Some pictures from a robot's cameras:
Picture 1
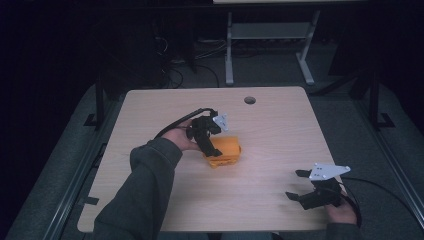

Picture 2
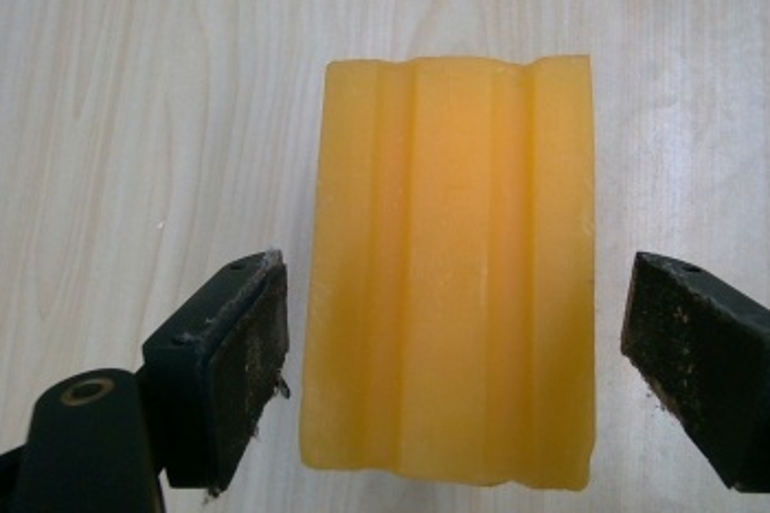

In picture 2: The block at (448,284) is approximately seven centimetres in width.
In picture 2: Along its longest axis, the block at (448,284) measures ten centimetres.
